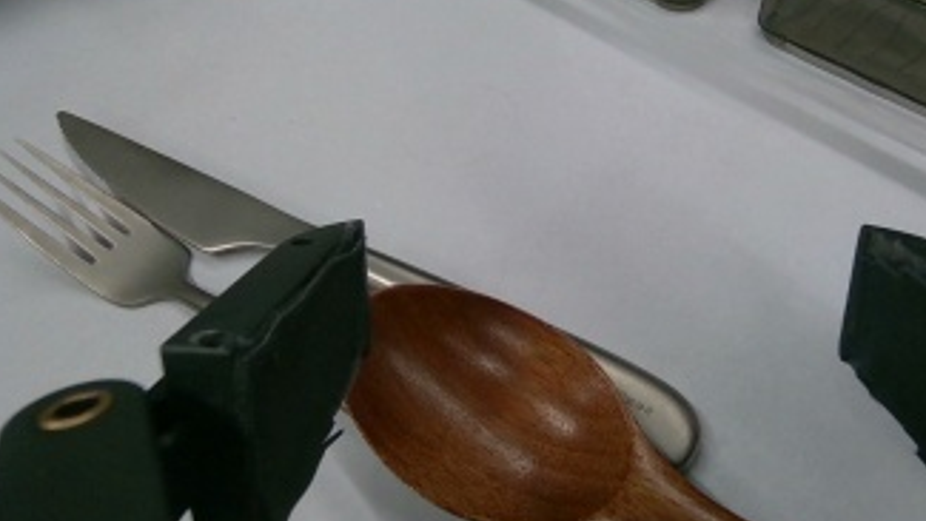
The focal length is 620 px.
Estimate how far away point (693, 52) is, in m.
0.217
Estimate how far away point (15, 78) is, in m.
0.245
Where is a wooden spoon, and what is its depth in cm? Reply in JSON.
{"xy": [491, 417], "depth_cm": 12.2}
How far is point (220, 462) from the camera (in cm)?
6.2
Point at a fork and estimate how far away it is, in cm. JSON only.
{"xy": [126, 260], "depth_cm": 17.2}
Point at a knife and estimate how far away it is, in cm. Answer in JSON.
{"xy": [206, 212], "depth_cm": 18.0}
